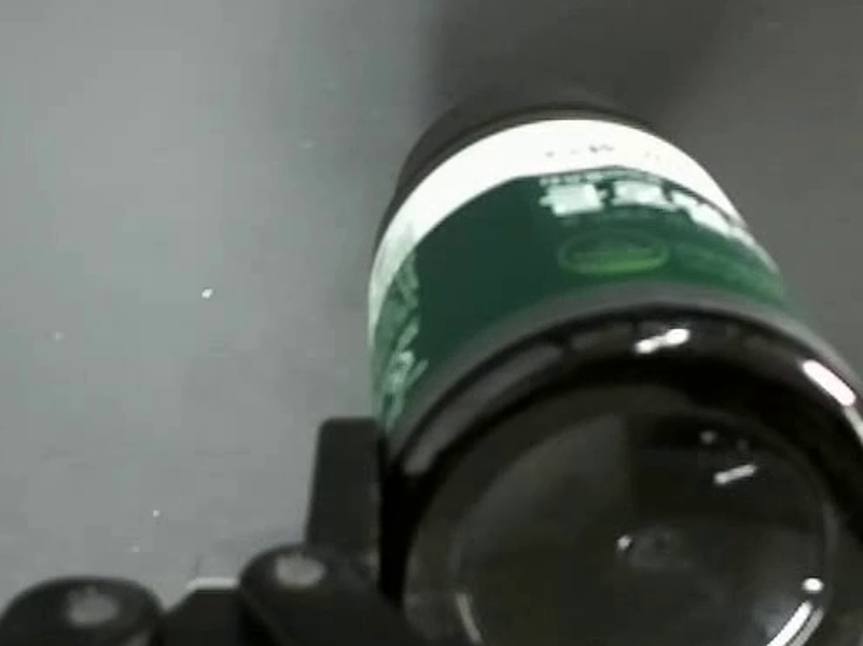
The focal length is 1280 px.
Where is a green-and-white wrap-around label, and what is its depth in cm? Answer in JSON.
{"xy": [565, 206], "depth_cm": 16.9}
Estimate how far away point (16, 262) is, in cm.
30.8
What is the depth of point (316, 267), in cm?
31.2
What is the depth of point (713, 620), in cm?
15.2
